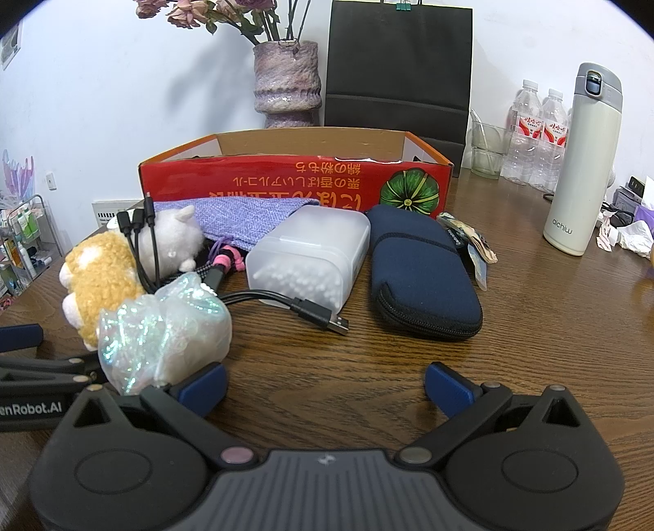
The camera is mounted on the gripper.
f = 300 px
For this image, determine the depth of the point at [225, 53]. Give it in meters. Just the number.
0.517
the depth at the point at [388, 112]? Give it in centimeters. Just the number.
44.7
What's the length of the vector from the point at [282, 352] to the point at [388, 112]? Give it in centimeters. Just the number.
46.1
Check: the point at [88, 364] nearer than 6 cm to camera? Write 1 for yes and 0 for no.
0
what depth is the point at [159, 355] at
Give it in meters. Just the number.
0.094
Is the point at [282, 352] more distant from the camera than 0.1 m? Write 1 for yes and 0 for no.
1
